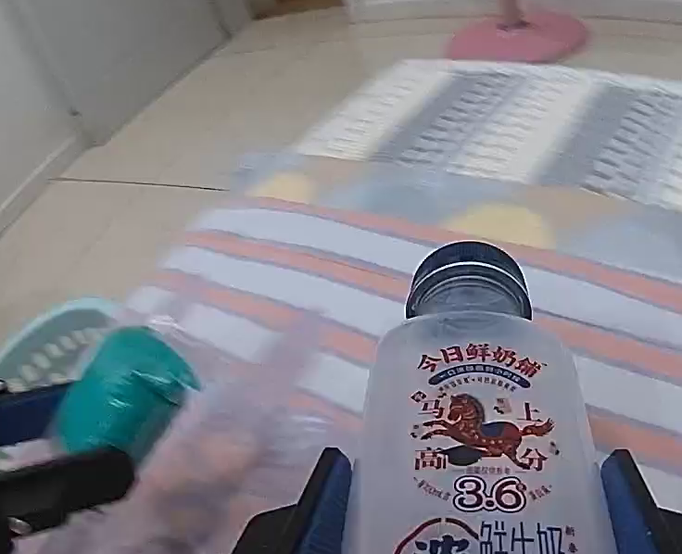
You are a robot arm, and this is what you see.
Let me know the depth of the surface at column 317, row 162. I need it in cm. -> 39.3 cm from the camera.
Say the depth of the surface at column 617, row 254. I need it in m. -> About 0.240 m.
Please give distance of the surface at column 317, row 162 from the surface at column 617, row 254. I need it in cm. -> My estimate is 22.0 cm.
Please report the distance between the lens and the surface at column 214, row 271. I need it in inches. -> Estimated at 13.4 in.
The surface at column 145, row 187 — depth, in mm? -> Roughly 1526 mm.
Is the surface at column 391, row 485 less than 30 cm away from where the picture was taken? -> Yep.
